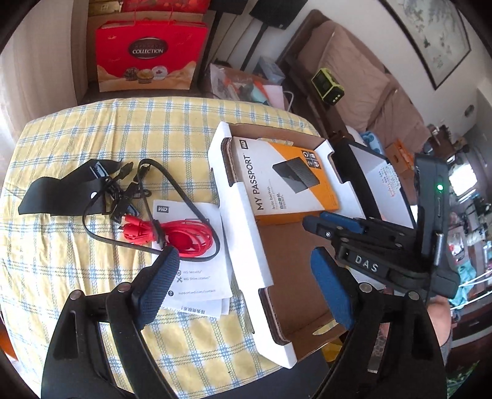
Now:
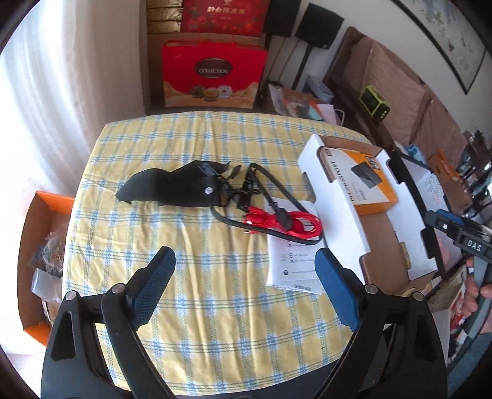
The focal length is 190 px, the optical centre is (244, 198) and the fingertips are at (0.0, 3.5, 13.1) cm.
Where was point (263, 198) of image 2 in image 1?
[152, 202]
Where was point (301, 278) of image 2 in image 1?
[191, 300]
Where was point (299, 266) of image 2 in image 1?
[189, 286]
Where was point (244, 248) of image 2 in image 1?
[129, 261]
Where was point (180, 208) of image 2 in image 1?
[71, 217]
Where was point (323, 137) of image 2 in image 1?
[235, 125]
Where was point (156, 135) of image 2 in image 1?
[62, 133]
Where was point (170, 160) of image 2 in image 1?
[69, 161]
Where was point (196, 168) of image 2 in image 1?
[88, 169]
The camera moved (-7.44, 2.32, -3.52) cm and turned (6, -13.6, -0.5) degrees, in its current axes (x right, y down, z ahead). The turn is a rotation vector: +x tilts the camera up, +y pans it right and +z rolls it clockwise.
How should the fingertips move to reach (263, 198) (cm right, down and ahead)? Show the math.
In image 1: (152, 202)
Lens distortion: too large to triangulate
Depth by eye ≈ 23.8 cm
Right of the camera = (x - centre x) · depth / focal length = (263 - 244) · 23.8 / 190 = 2.4 cm
Down from the camera = (y - centre y) · depth / focal length = (198 - 198) · 23.8 / 190 = 0.0 cm
Offset = (right, down, depth) - fingertips = (2.4, 0.0, 23.8) - (0.0, 3.5, 13.1) = (2.4, -3.5, 10.7) cm
Would closing now pinch that exact spot? no
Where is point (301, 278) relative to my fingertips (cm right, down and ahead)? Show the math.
In image 1: (191, 300)
Lens distortion: too large to triangulate
Depth by eye ≈ 18.5 cm
Right of the camera ≈ 6.1 cm
Down from the camera ≈ 8.7 cm
Offset = (right, down, depth) - fingertips = (6.1, 8.7, 18.5) - (0.0, 3.5, 13.1) = (6.1, 5.2, 5.4) cm
Would closing now pinch that exact spot? no
